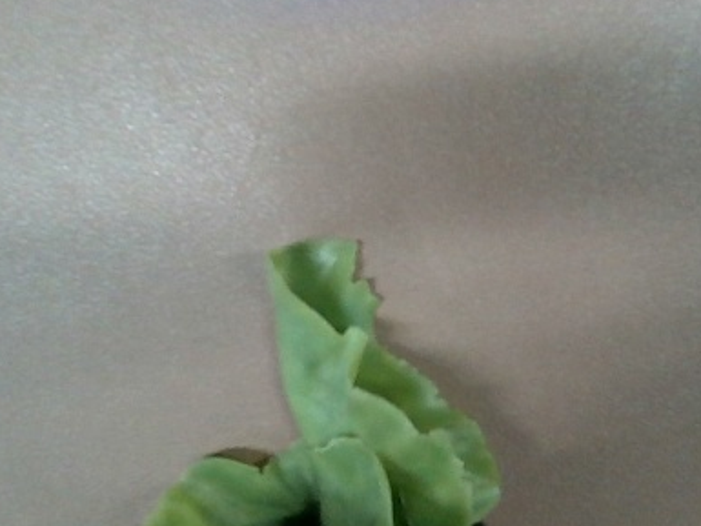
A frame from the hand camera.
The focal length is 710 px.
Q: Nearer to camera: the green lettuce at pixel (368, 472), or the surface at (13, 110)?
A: The green lettuce at pixel (368, 472)
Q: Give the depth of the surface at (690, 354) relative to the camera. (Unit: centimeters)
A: Approximately 13.5 cm
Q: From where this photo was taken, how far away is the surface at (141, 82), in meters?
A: Approximately 0.139 m
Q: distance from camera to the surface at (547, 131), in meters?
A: Approximately 0.131 m
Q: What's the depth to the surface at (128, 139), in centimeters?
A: Approximately 14.1 cm
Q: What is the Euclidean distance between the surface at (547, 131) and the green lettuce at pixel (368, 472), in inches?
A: Approximately 2.8 in
